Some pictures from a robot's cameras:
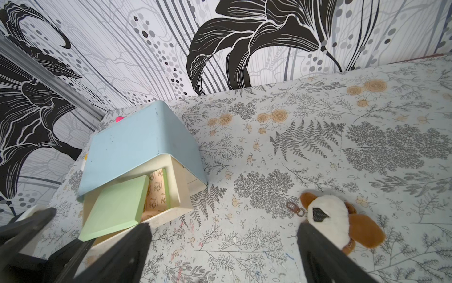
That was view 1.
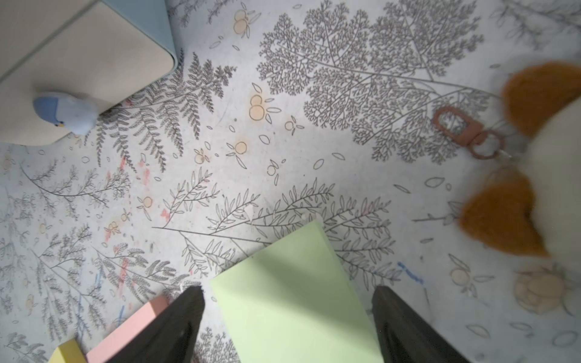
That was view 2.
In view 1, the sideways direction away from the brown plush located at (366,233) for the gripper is left.
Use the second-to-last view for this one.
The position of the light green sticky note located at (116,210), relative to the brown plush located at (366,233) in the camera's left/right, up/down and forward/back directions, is 35.1 cm to the left, 2.8 cm up and 0.4 cm forward.
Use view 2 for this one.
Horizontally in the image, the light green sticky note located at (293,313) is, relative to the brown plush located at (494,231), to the left.
